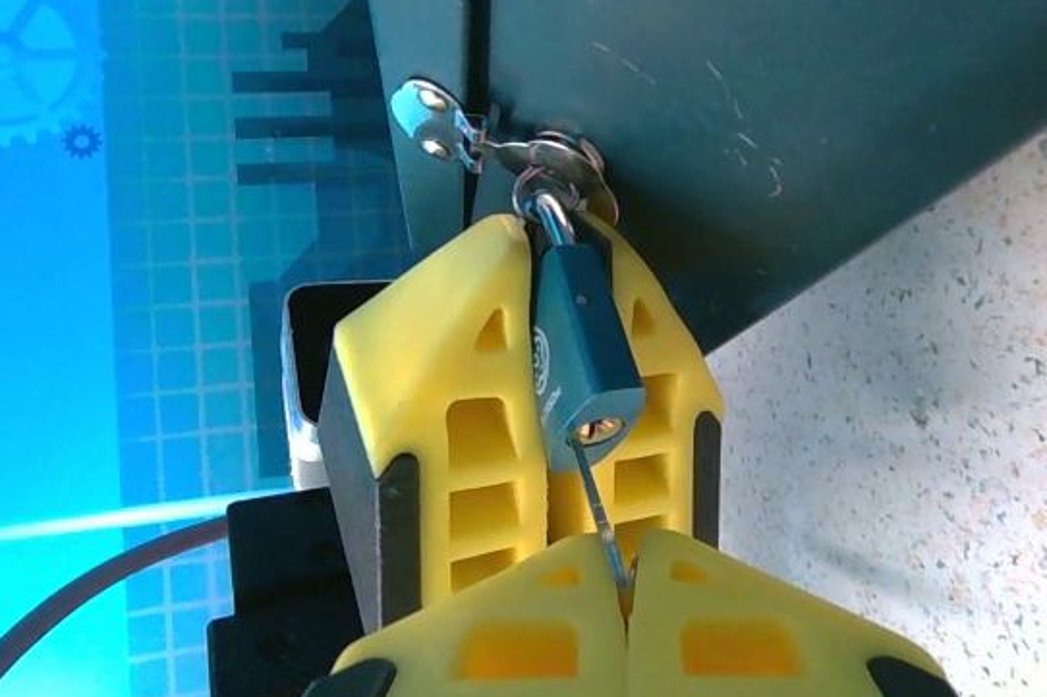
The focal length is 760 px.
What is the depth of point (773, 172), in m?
0.094
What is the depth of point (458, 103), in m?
0.119
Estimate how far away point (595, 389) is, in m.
0.095
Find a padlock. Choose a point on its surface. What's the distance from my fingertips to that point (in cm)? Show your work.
Where the fingertips would meet: pixel (628, 576), depth ≈ 9.3 cm
Padlock: pixel (586, 379), depth ≈ 9.6 cm
Forward = object depth − fingertip depth = 9.6 − 9.3 = 0.3 cm
Right of the fingertips ≈ -0.5 cm
Down from the fingertips ≈ -2.4 cm
Distance = √(forward² + right² + down²) = √(0.3² + (-0.5)² + (-2.4)²) = 2.5 cm
